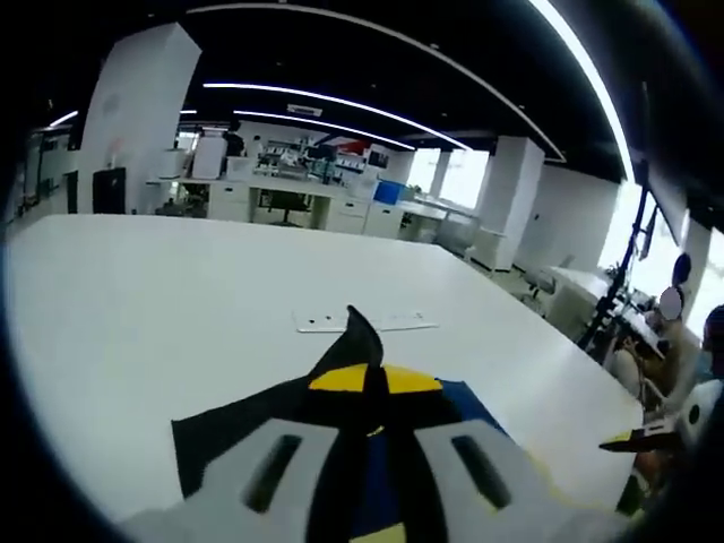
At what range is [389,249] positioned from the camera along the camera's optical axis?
2.978 feet

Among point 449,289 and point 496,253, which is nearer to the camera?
point 449,289

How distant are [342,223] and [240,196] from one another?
3.366ft

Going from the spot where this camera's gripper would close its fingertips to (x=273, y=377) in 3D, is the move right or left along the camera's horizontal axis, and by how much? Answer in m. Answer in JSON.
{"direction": "left", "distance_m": 0.128}

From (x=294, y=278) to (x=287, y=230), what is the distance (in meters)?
0.384

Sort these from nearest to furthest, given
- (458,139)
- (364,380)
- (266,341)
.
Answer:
(364,380), (266,341), (458,139)

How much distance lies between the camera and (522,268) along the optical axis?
13.477ft

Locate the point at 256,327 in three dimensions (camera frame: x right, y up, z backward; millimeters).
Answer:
(-189, -98, -347)

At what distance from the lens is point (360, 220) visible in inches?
92.73

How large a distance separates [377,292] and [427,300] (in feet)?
0.420

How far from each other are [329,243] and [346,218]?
5.072ft

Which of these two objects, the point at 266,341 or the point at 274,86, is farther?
the point at 274,86

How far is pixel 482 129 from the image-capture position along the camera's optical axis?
365.8 centimetres

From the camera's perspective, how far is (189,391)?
0.636 ft

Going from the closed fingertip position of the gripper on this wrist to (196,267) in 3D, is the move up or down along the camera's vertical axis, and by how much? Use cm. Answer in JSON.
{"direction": "up", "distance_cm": 4.9}

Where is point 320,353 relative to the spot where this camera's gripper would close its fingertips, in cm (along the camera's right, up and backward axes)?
(-7.5, -8.0, -21.4)

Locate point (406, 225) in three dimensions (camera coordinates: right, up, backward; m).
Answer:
(0.444, 0.536, -3.033)

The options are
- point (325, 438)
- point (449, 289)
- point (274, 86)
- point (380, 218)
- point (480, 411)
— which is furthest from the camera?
point (274, 86)

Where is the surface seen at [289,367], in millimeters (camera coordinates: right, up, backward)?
(-115, -138, -294)

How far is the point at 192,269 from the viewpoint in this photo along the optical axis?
0.433 m

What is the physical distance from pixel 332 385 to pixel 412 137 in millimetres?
6463

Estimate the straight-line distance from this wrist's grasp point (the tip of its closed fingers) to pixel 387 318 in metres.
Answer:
0.349

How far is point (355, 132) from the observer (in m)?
5.359

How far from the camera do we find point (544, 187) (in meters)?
3.623

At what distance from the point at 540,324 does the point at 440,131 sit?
5154 millimetres

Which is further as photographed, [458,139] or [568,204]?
[458,139]

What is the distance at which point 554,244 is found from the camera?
3.454 metres
